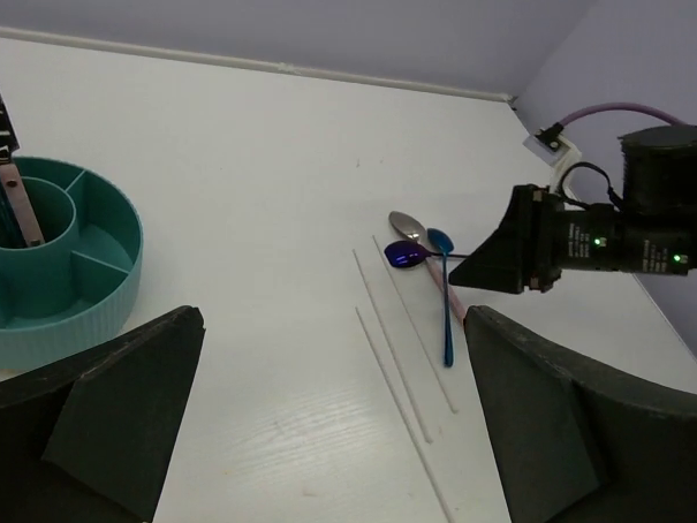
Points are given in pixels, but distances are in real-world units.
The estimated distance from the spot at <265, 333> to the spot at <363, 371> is 0.106m.
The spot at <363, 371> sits 0.458m from the camera.
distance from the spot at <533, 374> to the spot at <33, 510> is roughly 0.095m
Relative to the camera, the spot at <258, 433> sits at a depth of 0.385m.
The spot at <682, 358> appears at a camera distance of 0.677m.
